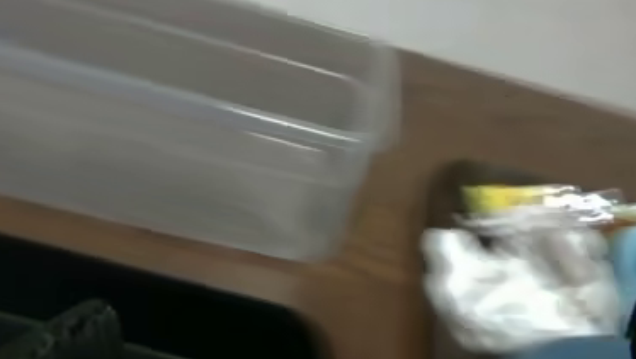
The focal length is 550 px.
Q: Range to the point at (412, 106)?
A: 50.3 cm.
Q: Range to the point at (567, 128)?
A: 54.1 cm.
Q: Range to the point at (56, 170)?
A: 31.0 cm.
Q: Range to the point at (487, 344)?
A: 29.4 cm.
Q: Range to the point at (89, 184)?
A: 31.3 cm.
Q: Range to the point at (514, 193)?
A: 40.6 cm.
